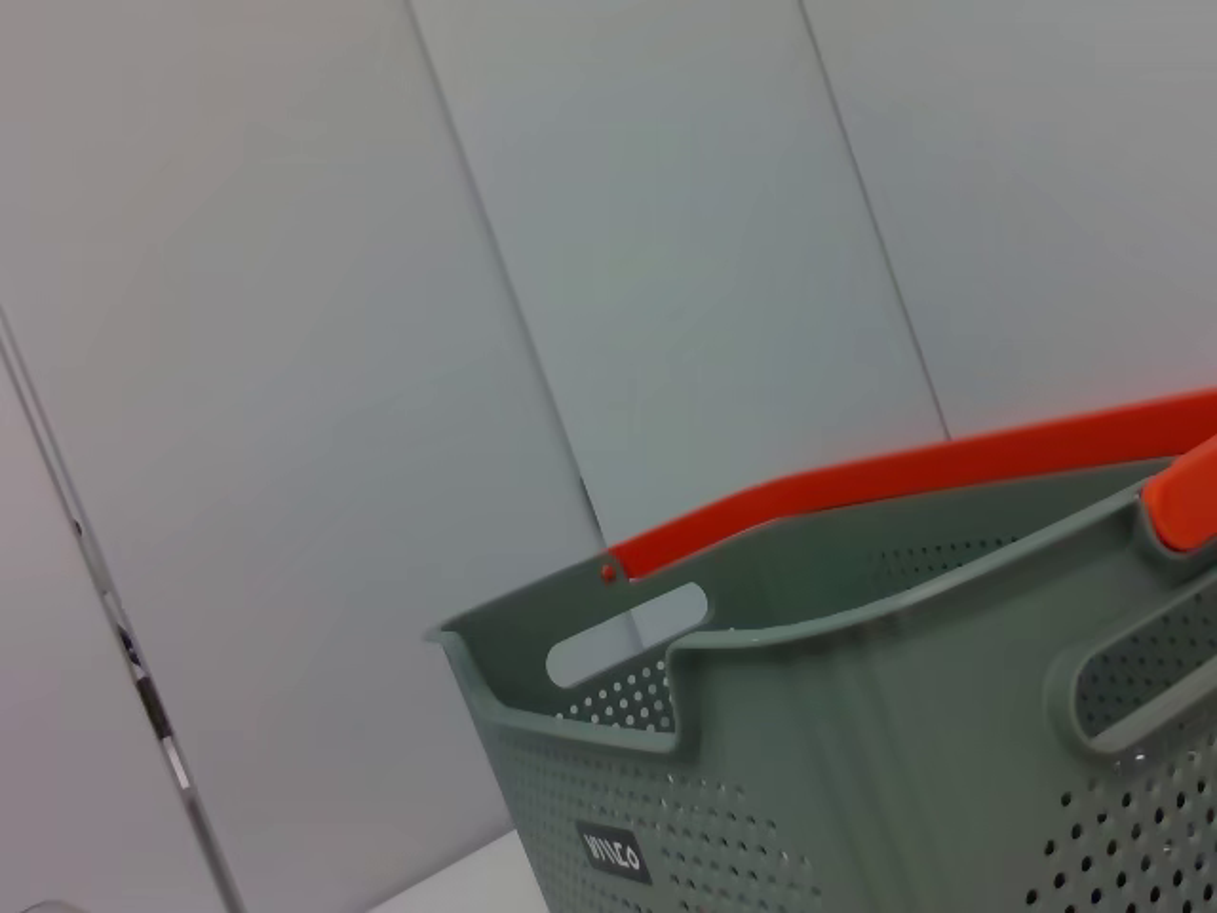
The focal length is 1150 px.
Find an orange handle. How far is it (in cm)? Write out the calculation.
Pixel: (1181, 495)
Endpoints: (1179, 457), (1179, 550)
Size in the image = 550 - 457 = 93 px
Physical size: about 3.0 cm
Distance from the camera = focal length * physical size / size in the image = 1150 * 3.0 / 93 = 37.1 cm
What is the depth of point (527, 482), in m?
0.956
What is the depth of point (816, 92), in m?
0.624
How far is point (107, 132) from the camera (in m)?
0.845
